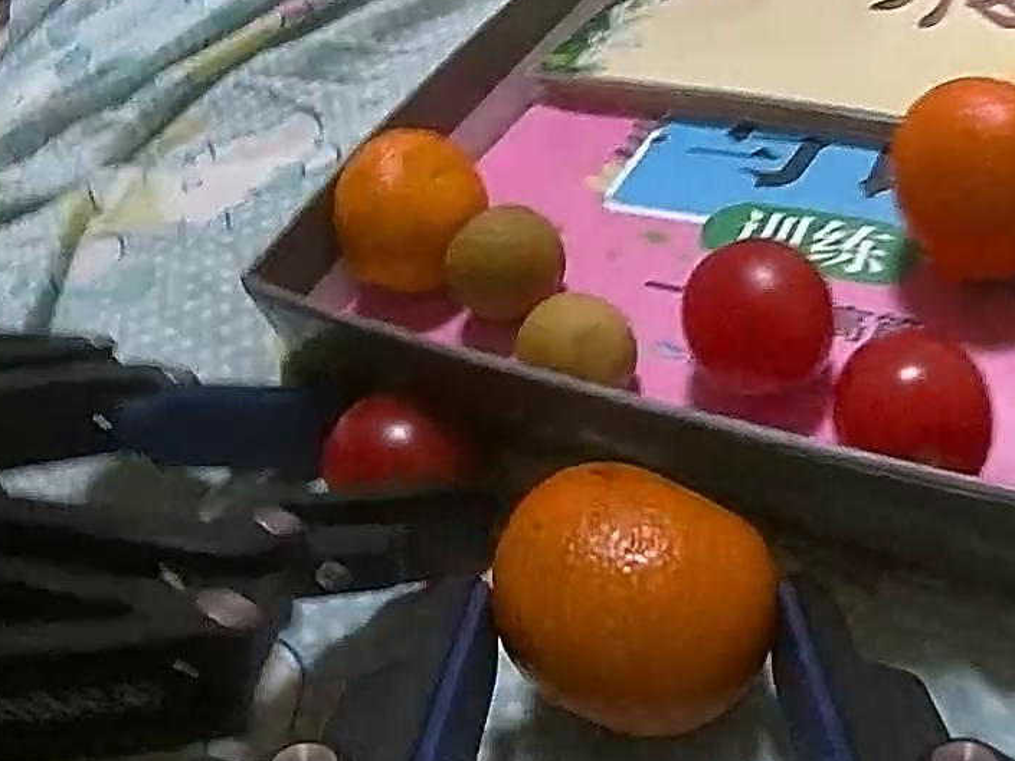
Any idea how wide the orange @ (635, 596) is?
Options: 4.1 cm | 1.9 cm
4.1 cm
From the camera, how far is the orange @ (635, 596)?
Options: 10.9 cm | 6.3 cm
10.9 cm
